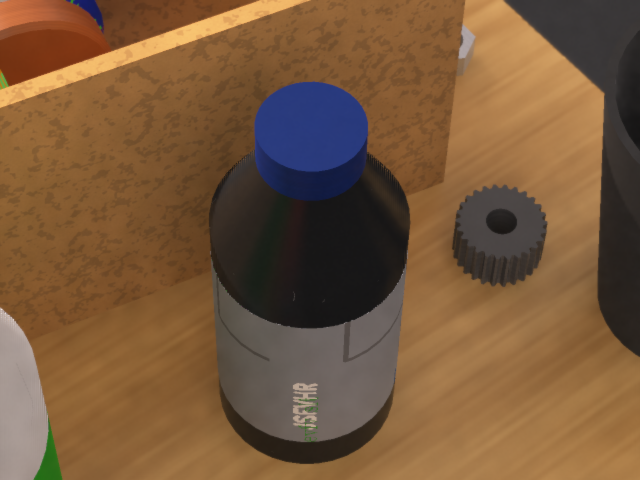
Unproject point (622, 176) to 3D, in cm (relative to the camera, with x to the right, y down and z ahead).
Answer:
(8.8, -1.8, 53.0)

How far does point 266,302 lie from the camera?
1.653 feet

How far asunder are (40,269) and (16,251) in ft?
0.050

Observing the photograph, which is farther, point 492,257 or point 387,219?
point 492,257

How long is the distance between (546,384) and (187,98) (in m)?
0.155

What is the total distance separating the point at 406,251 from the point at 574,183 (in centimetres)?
14.3

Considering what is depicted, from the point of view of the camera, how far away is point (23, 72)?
59.8 cm

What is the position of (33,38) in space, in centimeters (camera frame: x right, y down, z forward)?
(-9.2, -6.5, 58.8)

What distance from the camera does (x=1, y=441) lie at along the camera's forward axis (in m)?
0.421

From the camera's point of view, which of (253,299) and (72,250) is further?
(72,250)

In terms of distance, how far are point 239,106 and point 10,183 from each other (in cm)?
7.3

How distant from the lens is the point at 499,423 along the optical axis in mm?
587

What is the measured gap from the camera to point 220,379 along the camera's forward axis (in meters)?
0.574

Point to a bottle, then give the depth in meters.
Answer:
(308, 279), 0.496 meters

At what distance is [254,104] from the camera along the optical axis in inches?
21.90

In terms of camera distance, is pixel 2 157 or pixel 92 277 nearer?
pixel 2 157

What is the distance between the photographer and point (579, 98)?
66.4cm

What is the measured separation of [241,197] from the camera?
499mm
